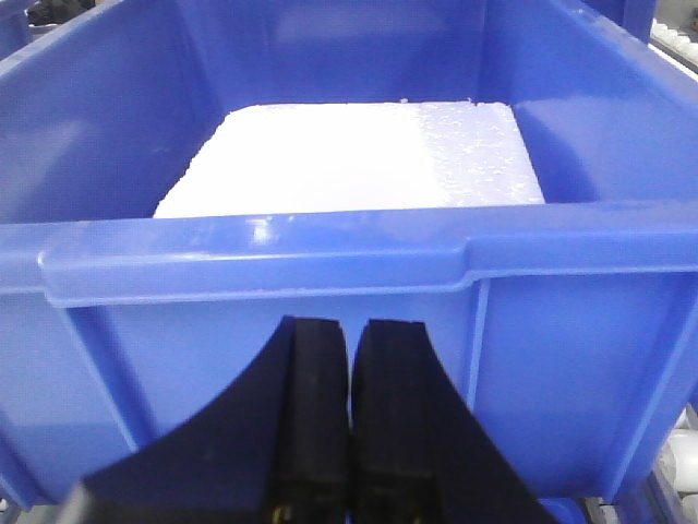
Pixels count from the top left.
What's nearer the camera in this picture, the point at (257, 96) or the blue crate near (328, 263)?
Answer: Pretty sure it's the blue crate near (328, 263).
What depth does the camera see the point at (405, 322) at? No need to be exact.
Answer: The depth is 113 mm.
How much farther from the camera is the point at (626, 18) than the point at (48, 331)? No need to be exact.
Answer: By about 358 mm.
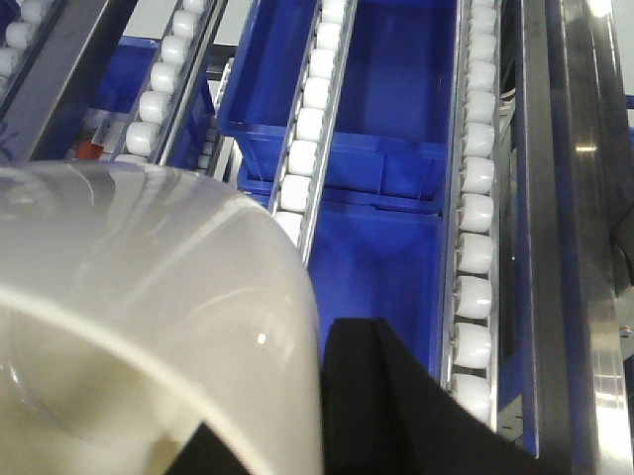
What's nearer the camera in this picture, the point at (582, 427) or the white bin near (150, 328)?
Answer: Pretty sure it's the white bin near (150, 328).
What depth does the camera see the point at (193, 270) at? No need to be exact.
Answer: The depth is 86 mm.
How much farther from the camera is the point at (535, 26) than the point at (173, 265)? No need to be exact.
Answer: By about 400 mm.
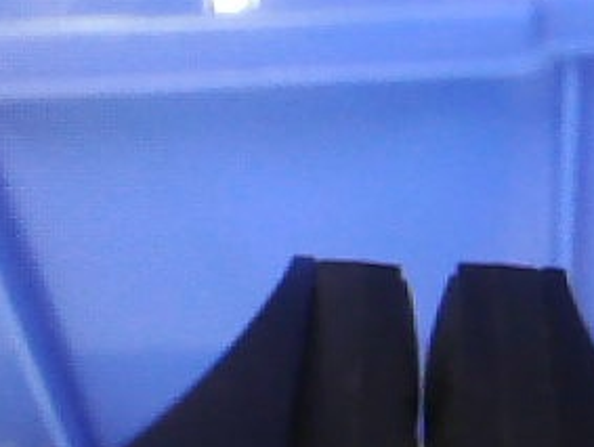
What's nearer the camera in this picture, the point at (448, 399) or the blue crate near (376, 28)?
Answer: Pretty sure it's the point at (448, 399).
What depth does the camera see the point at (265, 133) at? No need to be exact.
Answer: The depth is 226 mm.
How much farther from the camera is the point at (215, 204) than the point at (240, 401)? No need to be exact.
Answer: By about 154 mm.
